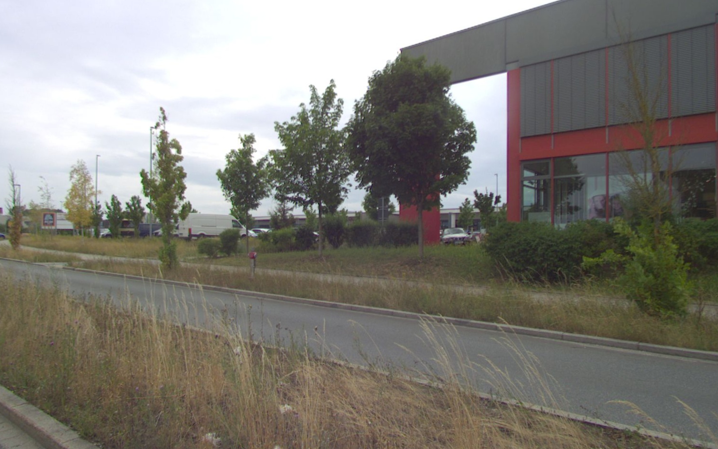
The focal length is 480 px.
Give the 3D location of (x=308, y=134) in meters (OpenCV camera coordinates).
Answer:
(-2.17, -3.74, 20.38)

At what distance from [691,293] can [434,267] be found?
1016cm

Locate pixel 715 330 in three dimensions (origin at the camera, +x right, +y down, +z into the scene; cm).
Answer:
(605, 175, 871)

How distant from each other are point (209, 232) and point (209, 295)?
29.8m

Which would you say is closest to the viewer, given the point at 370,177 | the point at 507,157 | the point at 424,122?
the point at 424,122

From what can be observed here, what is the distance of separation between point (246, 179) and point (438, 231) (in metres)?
10.7

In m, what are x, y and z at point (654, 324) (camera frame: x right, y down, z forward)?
(4.54, 1.51, 7.83)

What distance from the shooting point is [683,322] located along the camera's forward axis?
8.51 metres

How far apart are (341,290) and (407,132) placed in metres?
7.30

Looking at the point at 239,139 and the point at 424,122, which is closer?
the point at 424,122

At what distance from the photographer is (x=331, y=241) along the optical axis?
27890 millimetres

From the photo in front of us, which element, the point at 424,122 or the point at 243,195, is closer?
the point at 424,122

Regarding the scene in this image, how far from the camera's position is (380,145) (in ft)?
54.7

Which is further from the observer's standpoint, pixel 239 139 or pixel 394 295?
pixel 239 139

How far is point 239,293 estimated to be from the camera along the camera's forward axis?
41.9 ft

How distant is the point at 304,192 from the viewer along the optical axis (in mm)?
22170

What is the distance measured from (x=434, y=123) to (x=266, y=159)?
38.2ft

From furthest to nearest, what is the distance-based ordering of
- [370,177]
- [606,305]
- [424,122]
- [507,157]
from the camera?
[507,157] → [370,177] → [424,122] → [606,305]

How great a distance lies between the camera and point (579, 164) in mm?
28062

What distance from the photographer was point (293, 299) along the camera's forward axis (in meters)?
11.6

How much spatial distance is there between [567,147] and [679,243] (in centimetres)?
1498

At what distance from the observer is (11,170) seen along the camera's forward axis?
27.9 meters

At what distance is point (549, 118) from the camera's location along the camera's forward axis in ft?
76.1
